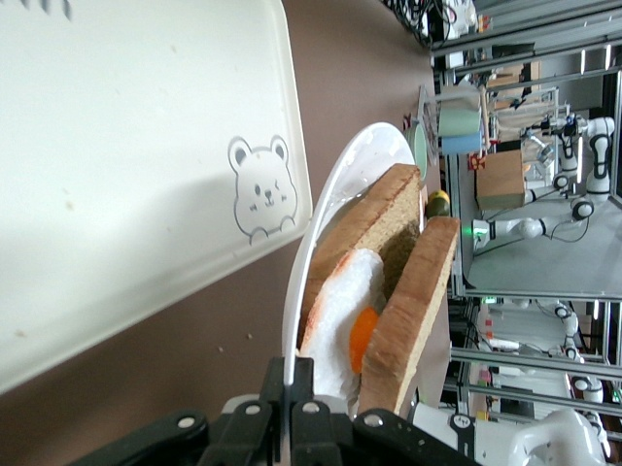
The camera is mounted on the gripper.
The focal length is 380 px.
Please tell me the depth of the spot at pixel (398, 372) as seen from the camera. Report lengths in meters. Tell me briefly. The estimated depth of the spot at pixel (398, 372) from the camera is 0.153 m.
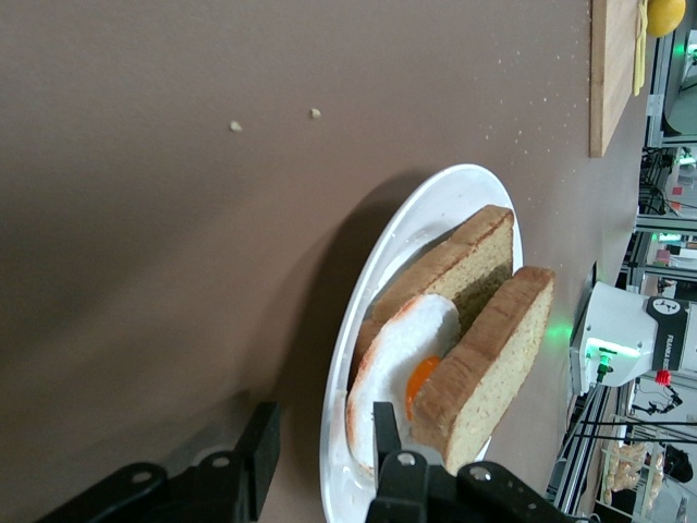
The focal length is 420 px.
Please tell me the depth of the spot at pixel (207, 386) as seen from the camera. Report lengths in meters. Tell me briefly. The estimated depth of the spot at pixel (207, 386) from the camera is 0.151 m.
